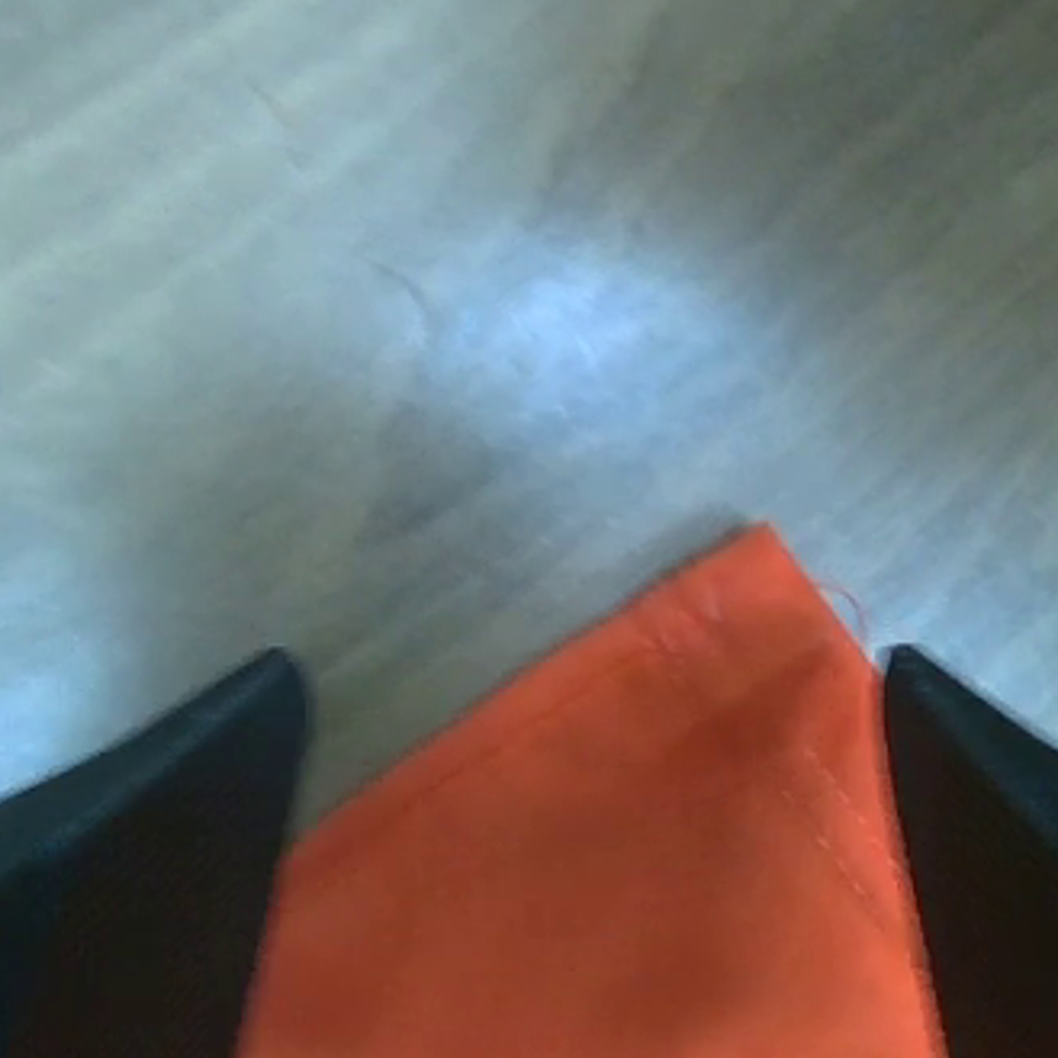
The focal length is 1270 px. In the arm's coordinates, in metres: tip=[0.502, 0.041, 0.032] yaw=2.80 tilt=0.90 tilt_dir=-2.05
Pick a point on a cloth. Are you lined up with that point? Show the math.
Cloth: pixel (596, 1014)
Spot straight below the gripper: (570, 669)
Offset right in the image ≈ 0.002 m
Offset up in the image ≈ -0.046 m
Image right, in the arm's axes = (cos(yaw), sin(yaw)) = (cos(2.80), sin(2.80)) = (-0.942, 0.335)
Image up, in the arm's axes = (-sin(yaw), cos(yaw)) = (-0.335, -0.942)
Move = offset right · image right + offset up · image up = 0.002 · (-0.942, 0.335) + (-0.046) · (-0.335, -0.942) = (0.014, 0.044) m
Target = tip + move = (0.502, 0.041) + (0.014, 0.044) = (0.516, 0.085) m
Distance to move = √(0.014² + 0.044²) = 0.046 m
Lined up (within 0.02 m)? 0.046 ≥ 0.02, so no
